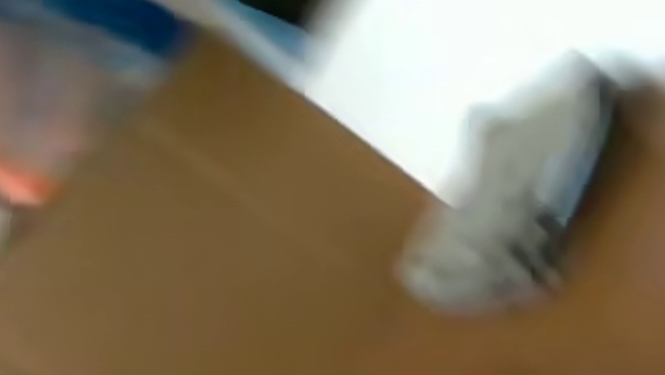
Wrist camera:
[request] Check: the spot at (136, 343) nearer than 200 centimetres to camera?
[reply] Yes
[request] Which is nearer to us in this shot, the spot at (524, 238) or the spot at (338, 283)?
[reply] The spot at (524, 238)
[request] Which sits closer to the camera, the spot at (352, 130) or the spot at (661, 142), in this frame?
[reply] The spot at (661, 142)
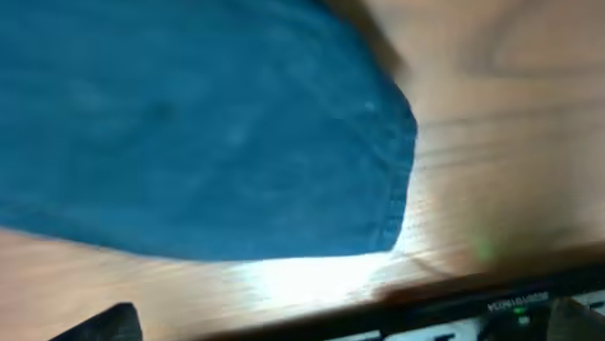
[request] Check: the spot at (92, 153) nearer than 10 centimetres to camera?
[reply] No
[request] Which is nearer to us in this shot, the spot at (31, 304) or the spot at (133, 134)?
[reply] The spot at (133, 134)
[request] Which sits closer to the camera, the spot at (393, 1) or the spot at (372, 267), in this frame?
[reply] The spot at (393, 1)
